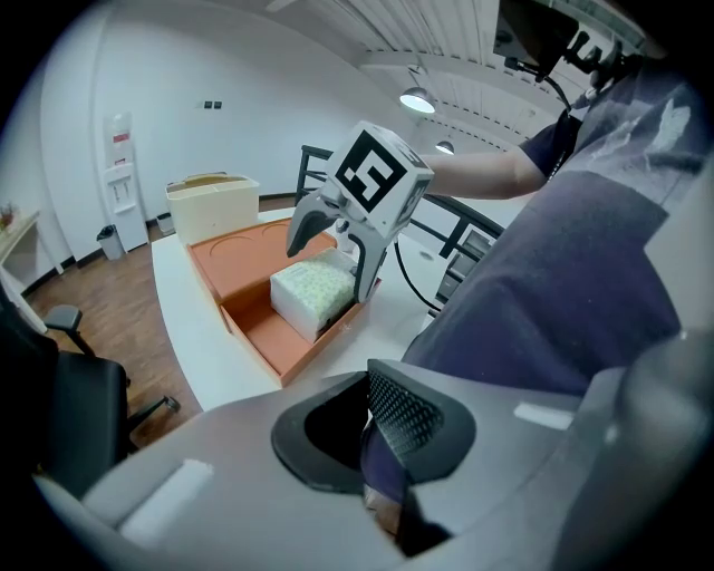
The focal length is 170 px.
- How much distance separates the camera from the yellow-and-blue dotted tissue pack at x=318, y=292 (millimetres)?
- 203 millimetres
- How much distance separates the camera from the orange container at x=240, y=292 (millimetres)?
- 191 millimetres
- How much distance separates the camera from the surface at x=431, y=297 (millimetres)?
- 424 millimetres
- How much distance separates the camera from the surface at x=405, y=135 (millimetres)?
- 2933 millimetres
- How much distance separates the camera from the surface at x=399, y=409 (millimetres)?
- 75 millimetres
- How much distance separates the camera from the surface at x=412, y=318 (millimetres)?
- 342 millimetres
